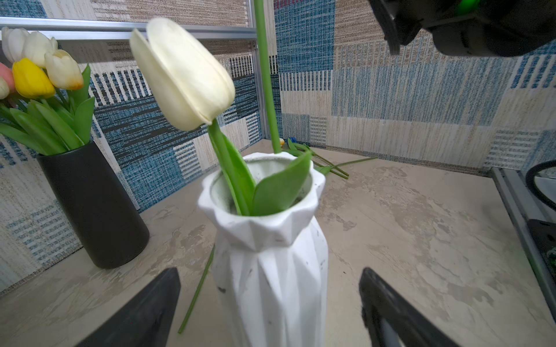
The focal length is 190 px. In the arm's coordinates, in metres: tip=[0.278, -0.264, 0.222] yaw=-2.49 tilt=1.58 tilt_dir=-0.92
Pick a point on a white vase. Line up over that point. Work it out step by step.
White vase: pixel (271, 254)
Going straight down, the gripper lands at: (266, 282)
Error right in the image ≈ 0.004 m
Error up in the image ≈ 0.008 m
Image right, in the arm's axes = (cos(yaw), sin(yaw)) = (cos(-2.49), sin(-2.49)) = (-0.795, -0.606)
Image up, in the arm's axes = (-sin(yaw), cos(yaw)) = (0.606, -0.795)
Move = error right * image right + error up * image up = 0.004 * (-0.795, -0.606) + 0.008 * (0.606, -0.795) = (0.002, -0.009) m
New position = tip + move = (0.278, -0.264) + (0.002, -0.009) = (0.280, -0.273) m
Distance to move = sqrt(0.002^2 + (-0.009)^2) = 0.009 m
Lined up already (within 0.02 m)? 0.009 < 0.02, so yes
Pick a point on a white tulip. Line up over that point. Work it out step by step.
White tulip: pixel (190, 81)
Going straight down, the gripper lands at: (266, 282)
Error right in the image ≈ -0.020 m
Error up in the image ≈ 0.024 m
Image right, in the arm's axes = (cos(yaw), sin(yaw)) = (cos(-2.49), sin(-2.49)) = (-0.795, -0.606)
Image up, in the arm's axes = (-sin(yaw), cos(yaw)) = (0.606, -0.795)
Move = error right * image right + error up * image up = -0.020 * (-0.795, -0.606) + 0.024 * (0.606, -0.795) = (0.030, -0.007) m
New position = tip + move = (0.278, -0.264) + (0.030, -0.007) = (0.308, -0.271) m
Distance to move = sqrt(0.030^2 + (-0.007)^2) = 0.031 m
Lined up already (within 0.02 m)? 0.031 >= 0.02, so no
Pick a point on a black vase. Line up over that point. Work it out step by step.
Black vase: pixel (109, 225)
Going straight down, the gripper lands at: (266, 282)
Error right in the image ≈ -0.289 m
Error up in the image ≈ 0.207 m
Image right, in the arm's axes = (cos(yaw), sin(yaw)) = (cos(-2.49), sin(-2.49)) = (-0.795, -0.606)
Image up, in the arm's axes = (-sin(yaw), cos(yaw)) = (0.606, -0.795)
Move = error right * image right + error up * image up = -0.289 * (-0.795, -0.606) + 0.207 * (0.606, -0.795) = (0.355, 0.011) m
New position = tip + move = (0.278, -0.264) + (0.355, 0.011) = (0.633, -0.253) m
Distance to move = sqrt(0.355^2 + 0.011^2) = 0.355 m
Lined up already (within 0.02 m)? 0.355 >= 0.02, so no
